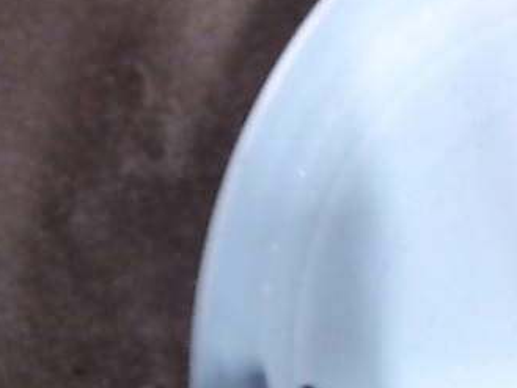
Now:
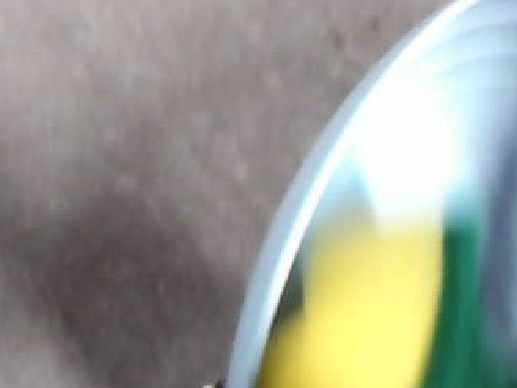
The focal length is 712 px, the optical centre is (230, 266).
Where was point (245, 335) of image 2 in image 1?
moved
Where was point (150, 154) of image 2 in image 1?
out of view
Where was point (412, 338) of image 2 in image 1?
out of view
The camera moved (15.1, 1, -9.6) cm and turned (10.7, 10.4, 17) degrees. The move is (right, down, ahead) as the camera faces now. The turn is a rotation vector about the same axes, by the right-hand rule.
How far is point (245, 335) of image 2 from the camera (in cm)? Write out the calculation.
Match in image 1: it moved, so can't triangulate
Estimated depth ≈ 11.7 cm
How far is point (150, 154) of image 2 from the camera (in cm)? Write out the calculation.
Match in image 1: out of view, so can't triangulate
Estimated depth ≈ 30.3 cm
